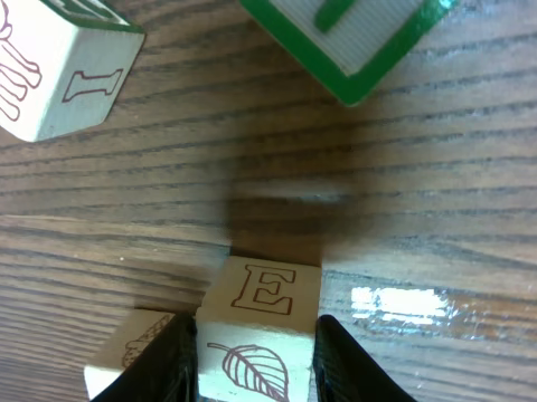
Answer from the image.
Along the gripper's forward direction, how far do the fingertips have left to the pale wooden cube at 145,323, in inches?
roughly 1.0 in
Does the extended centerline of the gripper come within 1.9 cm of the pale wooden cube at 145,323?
no
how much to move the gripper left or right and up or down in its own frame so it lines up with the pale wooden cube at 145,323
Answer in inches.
1.6 in to the left, then 0.8 in down
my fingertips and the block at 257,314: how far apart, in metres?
roughly 0.007 m
